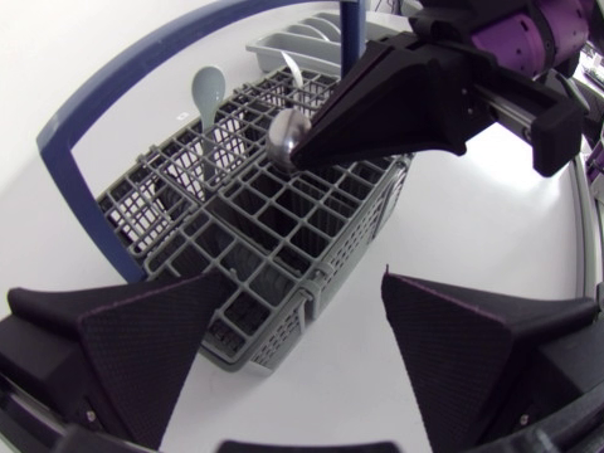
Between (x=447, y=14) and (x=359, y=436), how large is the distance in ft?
0.920

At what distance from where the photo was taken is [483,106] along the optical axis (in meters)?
0.092

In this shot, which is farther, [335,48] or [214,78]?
[335,48]

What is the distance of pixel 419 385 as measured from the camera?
0.072 m

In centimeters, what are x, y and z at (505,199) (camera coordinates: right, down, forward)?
(26.1, -3.0, 29.9)

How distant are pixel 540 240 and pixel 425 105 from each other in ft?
0.980

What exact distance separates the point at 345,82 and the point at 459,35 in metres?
0.063

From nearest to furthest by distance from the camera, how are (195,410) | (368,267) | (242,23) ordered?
(195,410) → (368,267) → (242,23)

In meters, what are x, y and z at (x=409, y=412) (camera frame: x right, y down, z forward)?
(0.086, 0.154, 0.187)

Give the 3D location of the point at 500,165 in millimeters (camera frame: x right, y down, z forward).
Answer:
(285, -83, 332)

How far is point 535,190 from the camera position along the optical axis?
30.6 cm

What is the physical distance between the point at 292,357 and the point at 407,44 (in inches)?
9.15

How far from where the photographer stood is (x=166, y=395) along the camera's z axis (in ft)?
0.207

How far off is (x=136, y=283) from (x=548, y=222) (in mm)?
429

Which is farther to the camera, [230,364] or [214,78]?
[214,78]

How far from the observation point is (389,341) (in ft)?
0.728

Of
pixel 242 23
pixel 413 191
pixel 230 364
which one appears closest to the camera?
pixel 230 364

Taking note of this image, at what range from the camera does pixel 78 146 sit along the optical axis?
1.253 feet

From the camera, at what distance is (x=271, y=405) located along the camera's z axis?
0.195m

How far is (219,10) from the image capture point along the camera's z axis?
8.4 centimetres

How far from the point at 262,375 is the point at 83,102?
218mm

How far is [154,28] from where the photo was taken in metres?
0.475

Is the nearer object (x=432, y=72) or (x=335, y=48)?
(x=432, y=72)
